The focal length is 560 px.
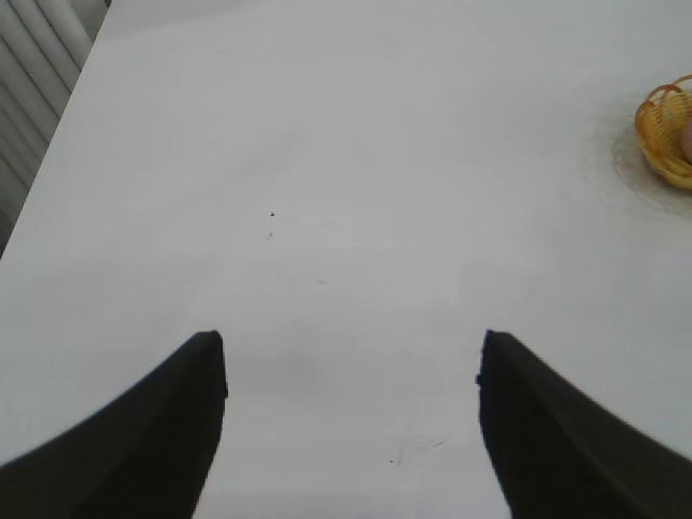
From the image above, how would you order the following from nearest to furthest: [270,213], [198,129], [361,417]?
[361,417] < [270,213] < [198,129]

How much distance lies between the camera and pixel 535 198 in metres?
0.42

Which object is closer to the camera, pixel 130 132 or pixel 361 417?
pixel 361 417

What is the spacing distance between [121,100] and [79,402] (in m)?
0.28

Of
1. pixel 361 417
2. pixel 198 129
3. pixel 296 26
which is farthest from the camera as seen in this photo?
pixel 296 26

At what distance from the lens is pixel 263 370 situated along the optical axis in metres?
0.35

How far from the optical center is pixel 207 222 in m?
0.41

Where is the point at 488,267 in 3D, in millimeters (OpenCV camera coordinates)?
(93, 16, 385)

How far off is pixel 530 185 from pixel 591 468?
0.38 m

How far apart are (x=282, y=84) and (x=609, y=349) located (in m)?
0.34

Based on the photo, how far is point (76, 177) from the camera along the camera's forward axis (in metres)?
0.44

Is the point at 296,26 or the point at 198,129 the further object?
the point at 296,26

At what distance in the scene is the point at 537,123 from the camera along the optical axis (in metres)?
0.47

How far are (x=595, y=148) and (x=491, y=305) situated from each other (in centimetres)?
17.4

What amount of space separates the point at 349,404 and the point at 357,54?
0.34 m

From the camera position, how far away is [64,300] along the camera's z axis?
1.247 feet

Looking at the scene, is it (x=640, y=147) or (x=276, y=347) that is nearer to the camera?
(x=276, y=347)

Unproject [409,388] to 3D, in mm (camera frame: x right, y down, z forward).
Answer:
(34, 87, 337)

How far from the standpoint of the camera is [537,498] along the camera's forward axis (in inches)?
3.60

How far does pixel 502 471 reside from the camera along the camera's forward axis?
110 mm

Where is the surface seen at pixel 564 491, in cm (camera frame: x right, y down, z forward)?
(3.0, 3.5, 8.1)

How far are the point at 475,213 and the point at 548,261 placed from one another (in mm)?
62

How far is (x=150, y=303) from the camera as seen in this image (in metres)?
0.38
